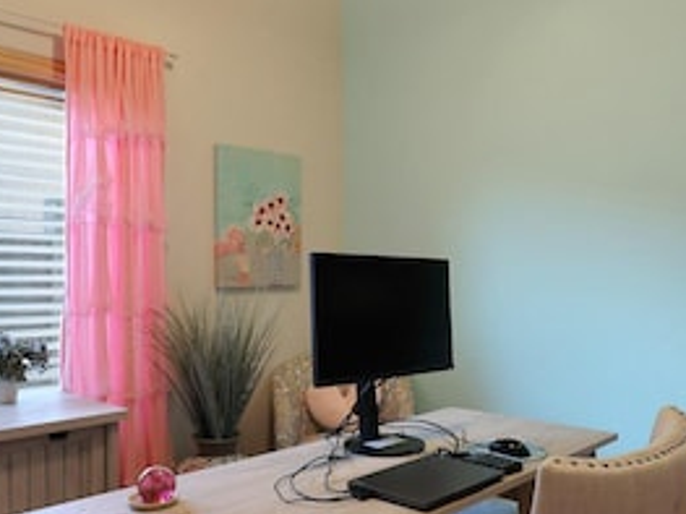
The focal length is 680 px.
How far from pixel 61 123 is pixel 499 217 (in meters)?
1.81

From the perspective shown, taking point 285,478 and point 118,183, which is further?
point 118,183

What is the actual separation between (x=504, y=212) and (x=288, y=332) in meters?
1.19

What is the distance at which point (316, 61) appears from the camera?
3.51 m

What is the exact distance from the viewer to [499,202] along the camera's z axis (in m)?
2.93

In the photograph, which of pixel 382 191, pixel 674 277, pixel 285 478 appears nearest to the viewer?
pixel 285 478

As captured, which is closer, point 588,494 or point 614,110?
point 588,494

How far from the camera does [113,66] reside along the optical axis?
8.56 feet

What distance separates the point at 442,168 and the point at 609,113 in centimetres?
81

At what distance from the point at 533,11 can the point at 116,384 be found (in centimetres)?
222

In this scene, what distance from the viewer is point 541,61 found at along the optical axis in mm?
2805

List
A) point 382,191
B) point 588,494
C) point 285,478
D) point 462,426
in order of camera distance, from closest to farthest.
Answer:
1. point 588,494
2. point 285,478
3. point 462,426
4. point 382,191

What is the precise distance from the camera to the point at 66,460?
2.10m

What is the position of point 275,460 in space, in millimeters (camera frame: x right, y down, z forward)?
(-164, 509, 1695)

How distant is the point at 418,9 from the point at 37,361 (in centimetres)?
226

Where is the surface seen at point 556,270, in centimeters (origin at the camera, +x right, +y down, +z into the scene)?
(88, 6, 273)

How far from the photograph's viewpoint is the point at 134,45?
2.67m

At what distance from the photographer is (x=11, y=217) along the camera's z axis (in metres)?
2.58

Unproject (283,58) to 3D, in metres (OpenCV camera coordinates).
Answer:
(-0.28, -0.95, 3.35)

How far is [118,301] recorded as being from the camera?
256 centimetres

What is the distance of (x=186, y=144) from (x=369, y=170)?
96 centimetres

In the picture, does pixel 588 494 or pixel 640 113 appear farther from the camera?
pixel 640 113

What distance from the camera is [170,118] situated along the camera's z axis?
9.52 ft
